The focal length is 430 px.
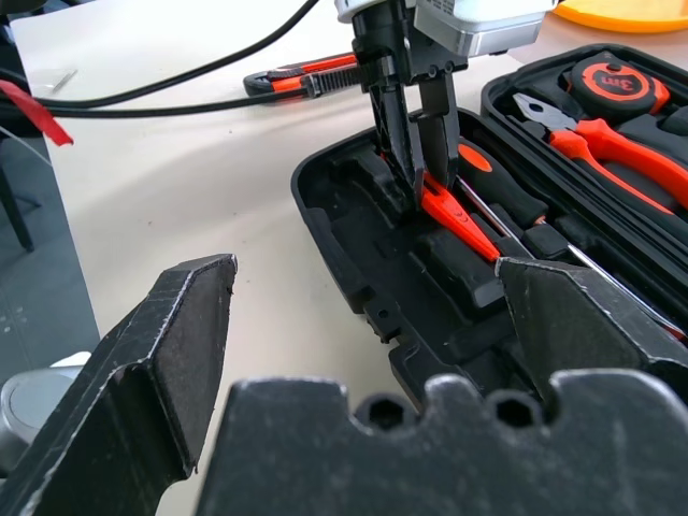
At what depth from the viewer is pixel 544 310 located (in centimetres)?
8.1

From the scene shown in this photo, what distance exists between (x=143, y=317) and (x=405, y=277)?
18.8 cm

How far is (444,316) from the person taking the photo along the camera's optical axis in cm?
22.4

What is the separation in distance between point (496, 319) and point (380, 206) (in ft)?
0.323

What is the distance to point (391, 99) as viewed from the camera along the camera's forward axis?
22.6cm

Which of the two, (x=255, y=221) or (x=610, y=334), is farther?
(x=255, y=221)

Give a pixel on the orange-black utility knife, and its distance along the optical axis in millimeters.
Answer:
(313, 77), 358 millimeters

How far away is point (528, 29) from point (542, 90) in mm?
166

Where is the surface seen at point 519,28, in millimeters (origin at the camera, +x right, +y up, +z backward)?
(67, 85, -159)

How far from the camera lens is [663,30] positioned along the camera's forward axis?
0.378m

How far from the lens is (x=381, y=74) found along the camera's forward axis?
8.62 inches

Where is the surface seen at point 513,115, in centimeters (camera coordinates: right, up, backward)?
(12.3, 9.9, -30.3)

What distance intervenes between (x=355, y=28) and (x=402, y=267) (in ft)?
0.421

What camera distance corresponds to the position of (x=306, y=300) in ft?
0.802

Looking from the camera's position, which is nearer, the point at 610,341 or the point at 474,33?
the point at 610,341

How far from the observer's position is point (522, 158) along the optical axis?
262mm

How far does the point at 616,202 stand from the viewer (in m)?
0.233

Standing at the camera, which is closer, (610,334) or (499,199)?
(610,334)
